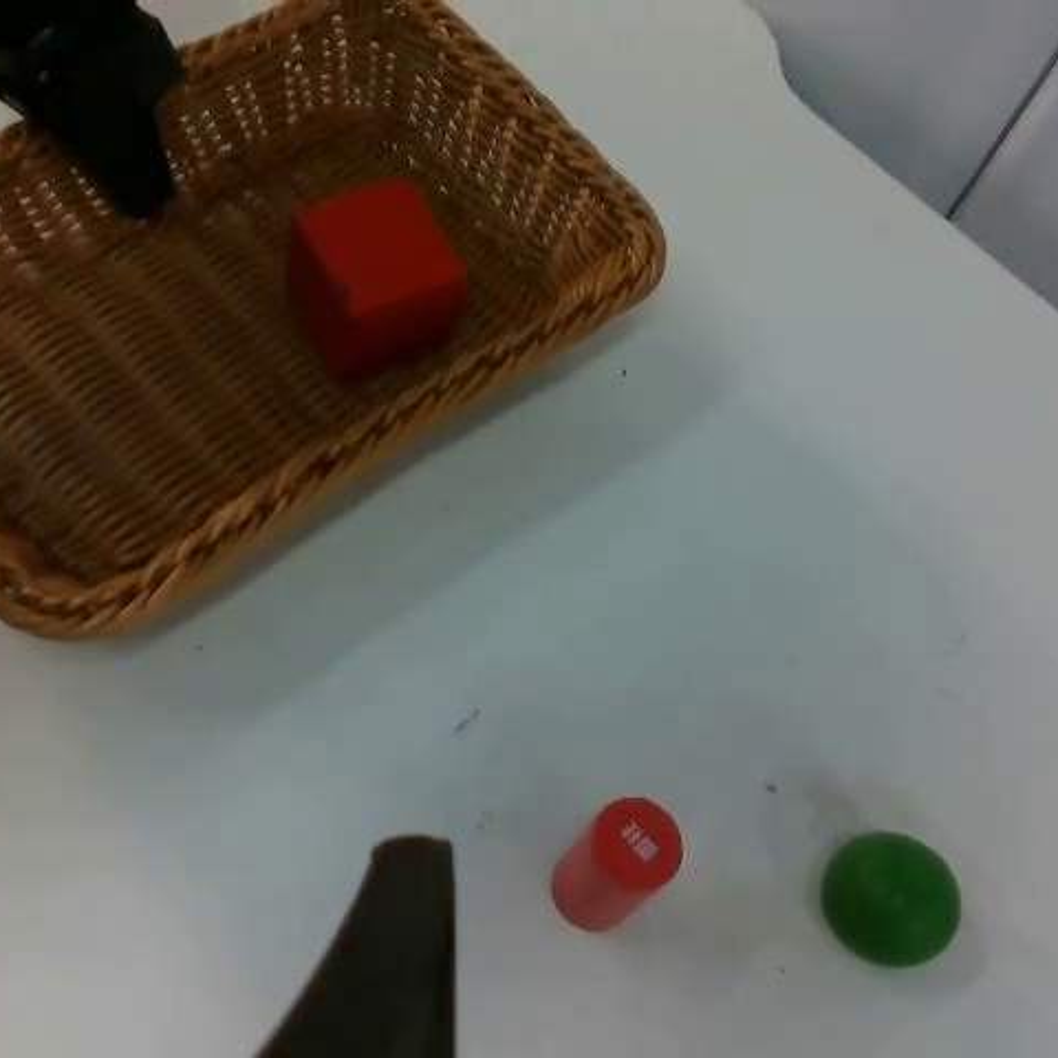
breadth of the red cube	6 centimeters
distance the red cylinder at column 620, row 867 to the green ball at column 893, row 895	10 centimeters
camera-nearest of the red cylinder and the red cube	the red cylinder
